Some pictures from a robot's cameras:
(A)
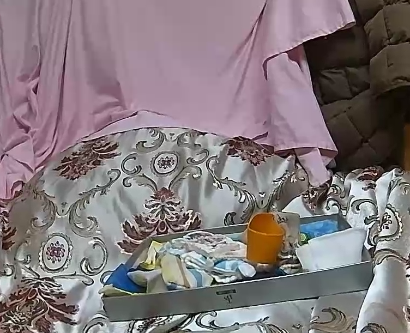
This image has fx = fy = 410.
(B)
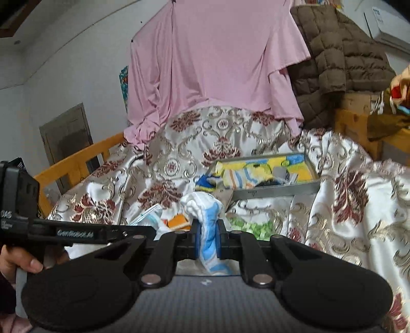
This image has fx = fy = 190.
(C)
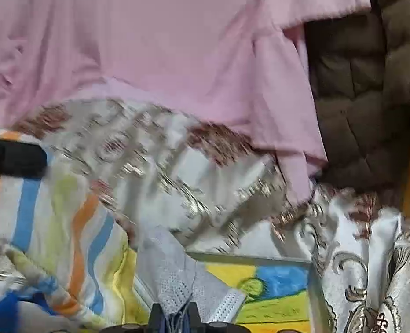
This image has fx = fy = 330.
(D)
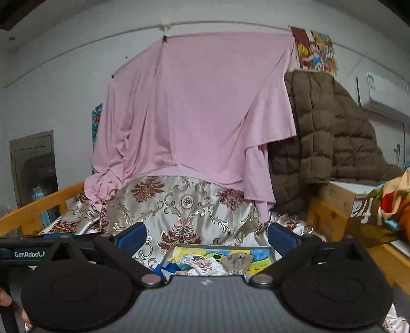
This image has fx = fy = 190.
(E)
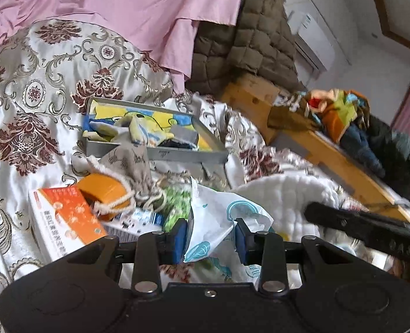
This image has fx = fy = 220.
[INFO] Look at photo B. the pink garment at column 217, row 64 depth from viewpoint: 1.032 metres.
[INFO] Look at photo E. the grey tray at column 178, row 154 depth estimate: 0.486 metres.
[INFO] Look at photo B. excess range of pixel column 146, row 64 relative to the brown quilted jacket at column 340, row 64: 0.629 metres.
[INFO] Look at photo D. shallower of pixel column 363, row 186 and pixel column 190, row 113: Pixel column 363, row 186.
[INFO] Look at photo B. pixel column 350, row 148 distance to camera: 0.449 metres.
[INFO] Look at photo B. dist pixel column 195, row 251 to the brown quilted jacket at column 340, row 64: 0.791 metres.
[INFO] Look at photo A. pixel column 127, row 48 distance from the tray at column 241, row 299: 0.939 metres.
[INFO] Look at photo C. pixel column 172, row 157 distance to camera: 0.504 metres.
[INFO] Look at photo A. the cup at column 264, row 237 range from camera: 0.493 metres.
